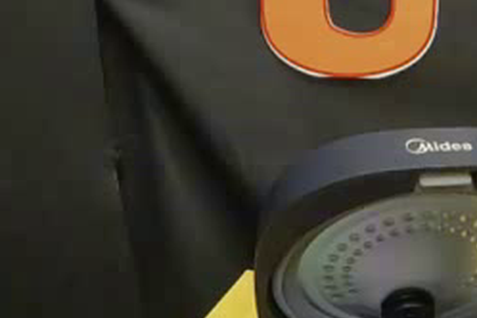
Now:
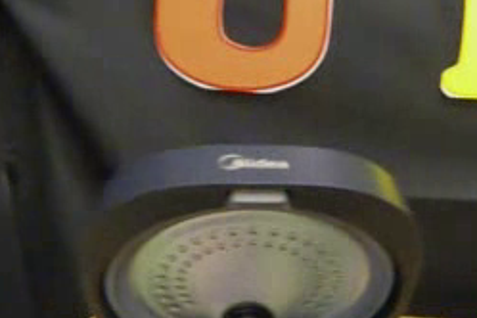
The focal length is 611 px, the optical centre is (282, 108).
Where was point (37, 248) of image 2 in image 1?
[146, 245]
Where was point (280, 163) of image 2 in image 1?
[463, 145]
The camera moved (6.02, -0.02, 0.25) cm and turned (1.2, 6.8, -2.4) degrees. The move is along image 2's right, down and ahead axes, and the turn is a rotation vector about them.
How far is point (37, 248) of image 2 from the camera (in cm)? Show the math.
Match in image 1: (146, 245)
Lens distortion: too large to triangulate
Depth ≈ 100.2 cm
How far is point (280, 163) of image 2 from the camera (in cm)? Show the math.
Match in image 1: (463, 145)
Lens distortion: too large to triangulate
Depth ≈ 32.4 cm
